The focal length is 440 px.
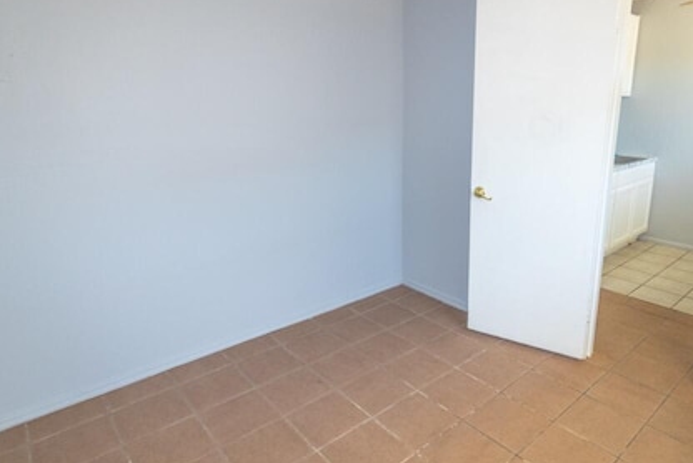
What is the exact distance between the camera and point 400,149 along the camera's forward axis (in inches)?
127

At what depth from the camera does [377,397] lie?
2.22 meters

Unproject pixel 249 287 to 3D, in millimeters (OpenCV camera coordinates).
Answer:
(-559, 330, 2782)

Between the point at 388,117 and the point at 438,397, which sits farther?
the point at 388,117

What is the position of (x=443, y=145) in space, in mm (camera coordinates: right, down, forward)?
(688, -595, 2905)

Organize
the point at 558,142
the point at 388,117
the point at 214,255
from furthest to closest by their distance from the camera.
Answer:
the point at 388,117, the point at 214,255, the point at 558,142

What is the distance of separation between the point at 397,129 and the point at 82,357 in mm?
2274

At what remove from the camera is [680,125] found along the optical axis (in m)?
3.72

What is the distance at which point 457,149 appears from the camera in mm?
2816

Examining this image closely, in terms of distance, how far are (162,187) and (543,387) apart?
2.21 m

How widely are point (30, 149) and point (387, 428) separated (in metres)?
1.96

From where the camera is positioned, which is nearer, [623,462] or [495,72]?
[623,462]

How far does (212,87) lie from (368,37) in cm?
111

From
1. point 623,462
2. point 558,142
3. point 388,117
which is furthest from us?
point 388,117

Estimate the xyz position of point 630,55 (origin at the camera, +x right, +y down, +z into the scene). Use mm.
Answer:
(2571, -1591, 3511)

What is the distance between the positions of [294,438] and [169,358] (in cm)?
97

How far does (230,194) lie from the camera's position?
2591 millimetres

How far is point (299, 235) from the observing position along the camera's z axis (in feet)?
9.51

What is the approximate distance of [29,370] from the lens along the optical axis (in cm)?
226

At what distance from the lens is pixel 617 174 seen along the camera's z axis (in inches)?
134

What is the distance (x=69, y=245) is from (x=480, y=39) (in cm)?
229

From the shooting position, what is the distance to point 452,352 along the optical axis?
2.53 m
